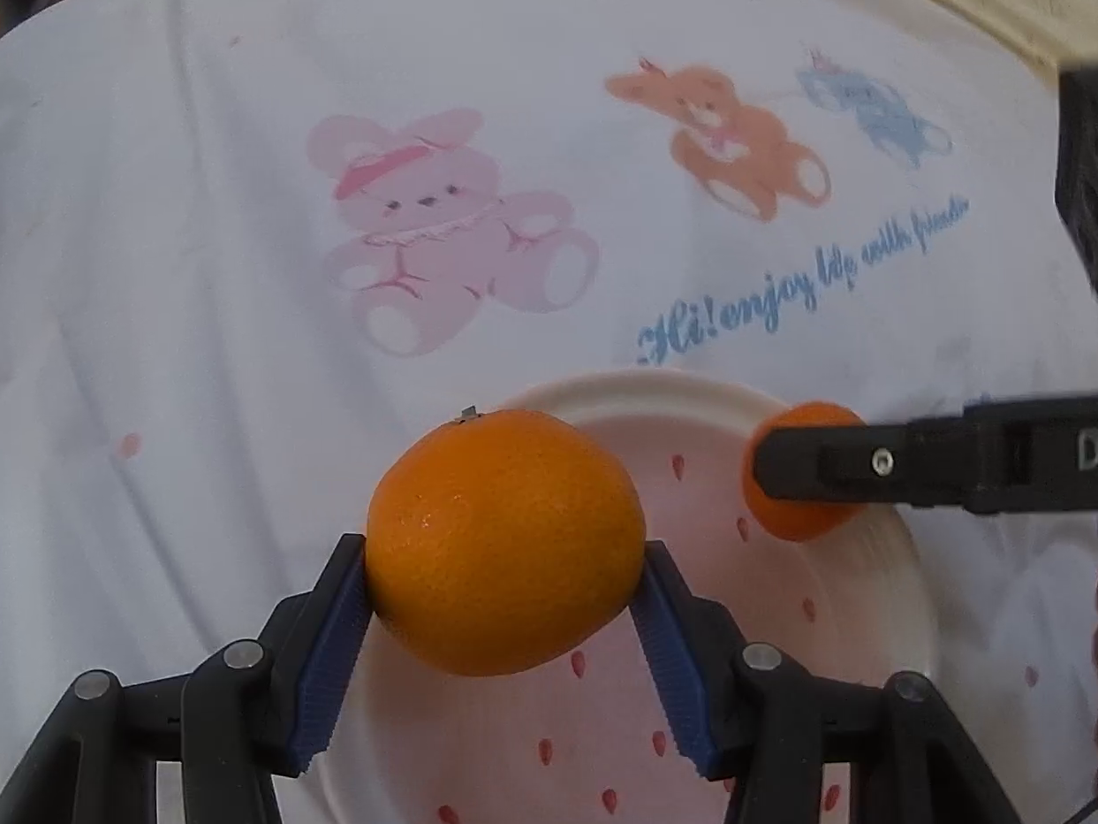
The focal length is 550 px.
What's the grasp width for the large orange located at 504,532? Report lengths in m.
0.056 m.
